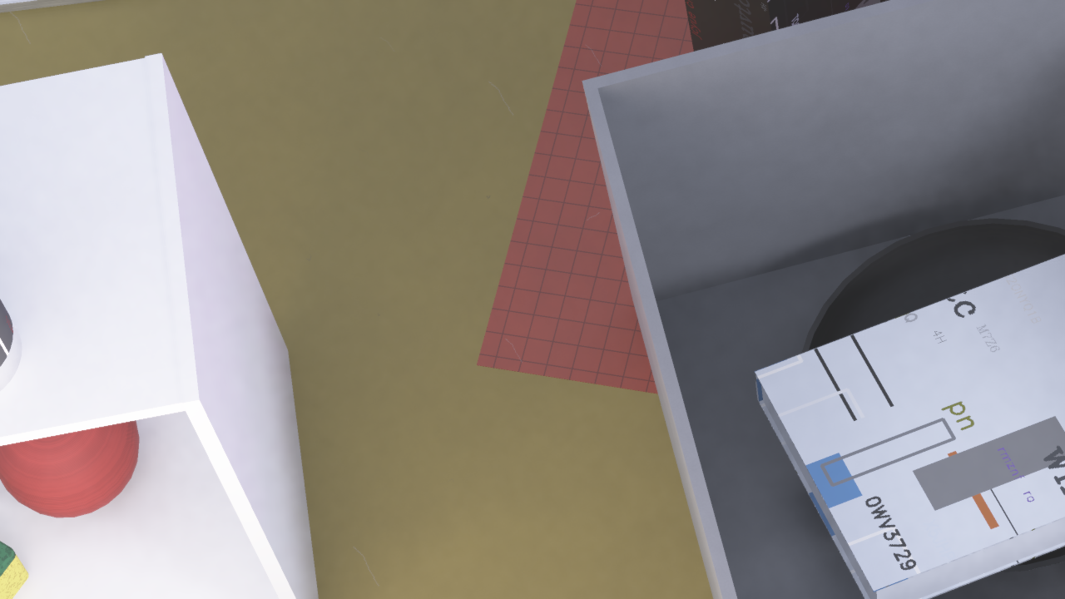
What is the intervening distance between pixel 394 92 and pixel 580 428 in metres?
0.232

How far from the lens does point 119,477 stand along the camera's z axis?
5.879 feet

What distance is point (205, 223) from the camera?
164.1 centimetres

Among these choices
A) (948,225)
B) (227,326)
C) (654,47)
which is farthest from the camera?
(654,47)

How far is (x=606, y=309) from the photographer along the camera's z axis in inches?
72.87

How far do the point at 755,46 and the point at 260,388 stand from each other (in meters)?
0.295

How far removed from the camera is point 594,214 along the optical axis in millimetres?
1878

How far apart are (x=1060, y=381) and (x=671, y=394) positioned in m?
0.229

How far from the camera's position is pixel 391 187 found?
1903mm

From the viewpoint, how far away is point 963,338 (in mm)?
1725

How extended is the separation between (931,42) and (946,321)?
5.59 inches

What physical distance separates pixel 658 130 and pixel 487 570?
25.0cm

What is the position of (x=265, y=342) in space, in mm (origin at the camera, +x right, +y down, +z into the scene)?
(-134, 22, 1780)

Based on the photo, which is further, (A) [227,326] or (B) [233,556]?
(B) [233,556]

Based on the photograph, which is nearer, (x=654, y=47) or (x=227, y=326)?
(x=227, y=326)

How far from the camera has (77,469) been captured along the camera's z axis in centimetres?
177.4

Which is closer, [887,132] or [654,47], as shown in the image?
[887,132]

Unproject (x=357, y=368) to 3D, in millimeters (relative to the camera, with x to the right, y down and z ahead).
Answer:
(-92, 36, 1854)

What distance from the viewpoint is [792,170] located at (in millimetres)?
1761

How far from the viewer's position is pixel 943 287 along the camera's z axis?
5.928 ft

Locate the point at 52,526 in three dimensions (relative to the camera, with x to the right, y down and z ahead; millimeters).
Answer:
(-248, 117, 1826)

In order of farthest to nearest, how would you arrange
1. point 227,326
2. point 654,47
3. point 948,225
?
1. point 654,47
2. point 948,225
3. point 227,326

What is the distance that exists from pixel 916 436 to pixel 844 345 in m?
0.066
